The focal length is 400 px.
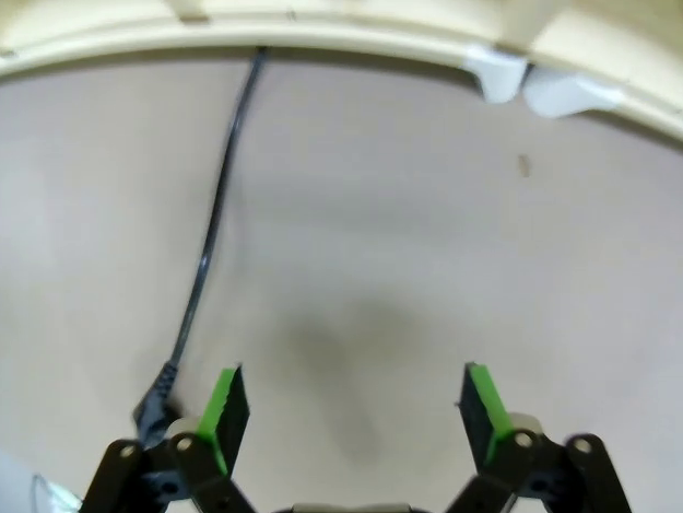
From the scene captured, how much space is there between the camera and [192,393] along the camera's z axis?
267 mm

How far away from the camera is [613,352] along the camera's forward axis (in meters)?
0.247

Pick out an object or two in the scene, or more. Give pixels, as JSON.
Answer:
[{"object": "long thin black rubber cable", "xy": [207, 248]}]

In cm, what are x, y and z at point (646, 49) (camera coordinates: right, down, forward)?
(19.4, -13.4, 17.3)

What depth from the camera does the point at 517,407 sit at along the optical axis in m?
0.253

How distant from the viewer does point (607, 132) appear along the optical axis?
0.242 m

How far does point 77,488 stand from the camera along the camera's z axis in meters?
0.281

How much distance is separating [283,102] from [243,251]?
0.105 meters

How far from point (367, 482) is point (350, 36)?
0.298 metres

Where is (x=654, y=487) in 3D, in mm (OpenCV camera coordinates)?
(301, 219, 245)

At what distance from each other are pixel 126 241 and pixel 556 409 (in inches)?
13.61

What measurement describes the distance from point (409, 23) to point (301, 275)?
0.168 meters

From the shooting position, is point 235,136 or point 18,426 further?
point 18,426

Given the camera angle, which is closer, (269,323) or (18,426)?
(269,323)

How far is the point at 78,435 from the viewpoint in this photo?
10.91 inches

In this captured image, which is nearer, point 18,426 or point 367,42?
point 367,42

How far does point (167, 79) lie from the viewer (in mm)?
262

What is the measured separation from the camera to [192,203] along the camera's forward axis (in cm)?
26.3
